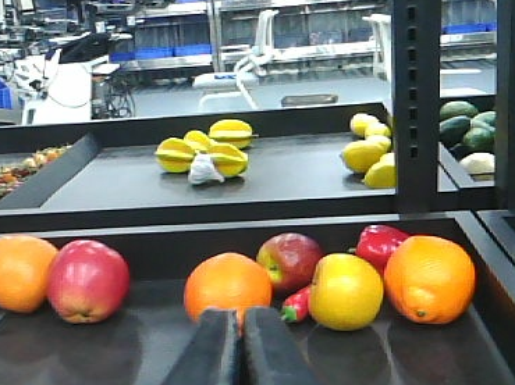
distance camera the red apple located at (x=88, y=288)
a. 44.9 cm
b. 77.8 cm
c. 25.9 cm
b
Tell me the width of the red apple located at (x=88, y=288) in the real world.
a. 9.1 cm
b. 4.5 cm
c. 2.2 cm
a
